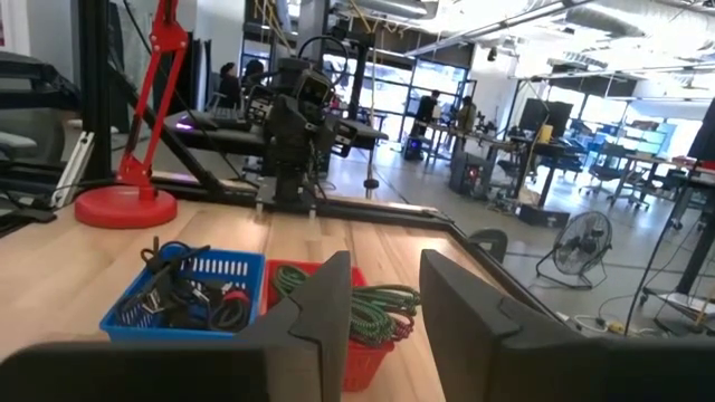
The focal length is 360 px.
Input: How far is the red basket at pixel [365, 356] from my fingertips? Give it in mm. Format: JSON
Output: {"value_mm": 221}
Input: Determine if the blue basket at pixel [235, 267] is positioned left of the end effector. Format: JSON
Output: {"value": true}
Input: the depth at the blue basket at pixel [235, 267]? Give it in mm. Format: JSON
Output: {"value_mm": 421}
